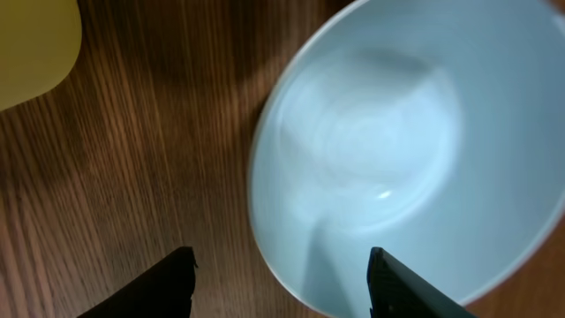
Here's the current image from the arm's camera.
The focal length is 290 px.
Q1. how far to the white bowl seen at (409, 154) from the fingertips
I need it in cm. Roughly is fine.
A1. About 9 cm.

